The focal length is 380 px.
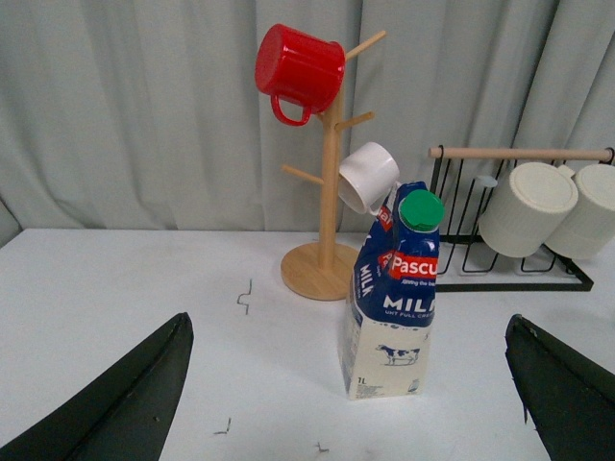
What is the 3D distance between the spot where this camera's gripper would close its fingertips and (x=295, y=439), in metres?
0.288

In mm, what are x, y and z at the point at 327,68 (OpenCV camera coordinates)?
(19, -161, 368)

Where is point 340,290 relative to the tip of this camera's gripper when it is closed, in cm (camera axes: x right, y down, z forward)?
(3.4, 4.8, 39.4)

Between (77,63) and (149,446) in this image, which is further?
(77,63)

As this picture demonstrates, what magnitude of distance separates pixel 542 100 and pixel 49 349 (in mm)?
676

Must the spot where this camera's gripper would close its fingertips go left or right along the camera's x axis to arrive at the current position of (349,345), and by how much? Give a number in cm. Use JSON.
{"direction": "right", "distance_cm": 3.1}

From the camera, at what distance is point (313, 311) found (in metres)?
0.479

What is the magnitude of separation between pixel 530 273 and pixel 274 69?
44.8cm

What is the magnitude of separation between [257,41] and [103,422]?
1.538 ft

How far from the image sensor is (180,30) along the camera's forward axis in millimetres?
443

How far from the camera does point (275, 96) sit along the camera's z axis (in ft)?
1.231

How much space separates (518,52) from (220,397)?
0.528 m

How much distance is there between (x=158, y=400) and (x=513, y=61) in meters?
0.554

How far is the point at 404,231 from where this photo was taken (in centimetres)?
27.8

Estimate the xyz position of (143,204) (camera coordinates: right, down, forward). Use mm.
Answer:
(-257, -51, 600)

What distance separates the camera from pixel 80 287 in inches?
20.03

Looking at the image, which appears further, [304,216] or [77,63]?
[304,216]

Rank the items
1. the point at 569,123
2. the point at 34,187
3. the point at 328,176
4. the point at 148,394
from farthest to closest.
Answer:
the point at 34,187 → the point at 569,123 → the point at 328,176 → the point at 148,394

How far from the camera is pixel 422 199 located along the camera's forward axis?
0.922 ft

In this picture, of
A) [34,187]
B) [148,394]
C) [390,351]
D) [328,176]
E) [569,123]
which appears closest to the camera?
[148,394]

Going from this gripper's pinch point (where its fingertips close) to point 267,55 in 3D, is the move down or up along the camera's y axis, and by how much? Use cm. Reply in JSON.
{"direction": "up", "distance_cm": 19.9}

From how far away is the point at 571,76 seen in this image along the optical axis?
1.587 ft

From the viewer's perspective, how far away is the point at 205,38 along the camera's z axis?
453 mm

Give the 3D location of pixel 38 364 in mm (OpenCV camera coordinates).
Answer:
(-284, 136, 402)

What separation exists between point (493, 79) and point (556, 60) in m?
0.077

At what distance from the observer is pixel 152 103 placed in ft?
1.606

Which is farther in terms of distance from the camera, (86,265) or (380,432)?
(86,265)
